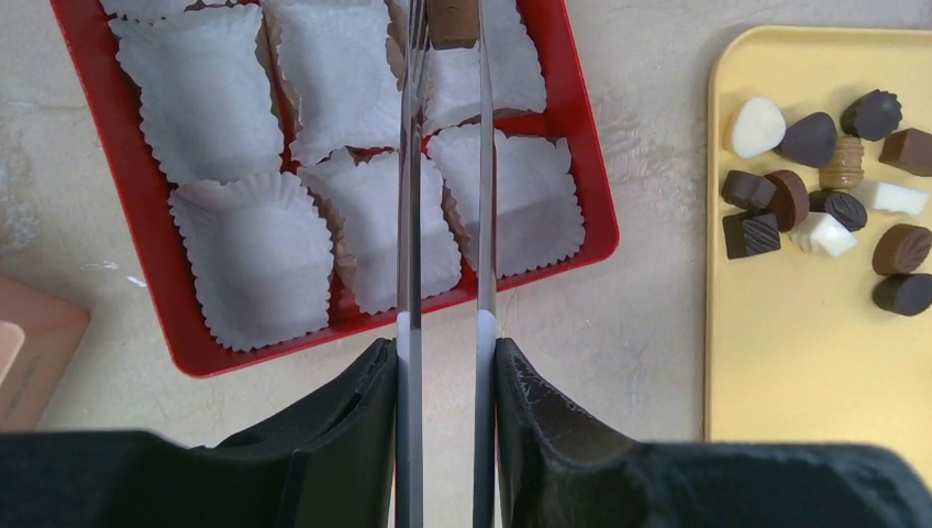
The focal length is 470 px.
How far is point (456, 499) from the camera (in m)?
0.277
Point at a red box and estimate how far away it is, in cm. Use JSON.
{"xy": [202, 358], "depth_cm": 20.9}
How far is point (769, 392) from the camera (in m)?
0.300
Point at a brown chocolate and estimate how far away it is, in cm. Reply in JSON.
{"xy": [903, 244], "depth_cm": 29.0}
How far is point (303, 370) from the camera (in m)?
0.259
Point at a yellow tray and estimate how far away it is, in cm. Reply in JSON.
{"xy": [820, 362], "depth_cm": 30.3}
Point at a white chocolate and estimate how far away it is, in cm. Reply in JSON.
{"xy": [820, 235], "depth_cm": 26.8}
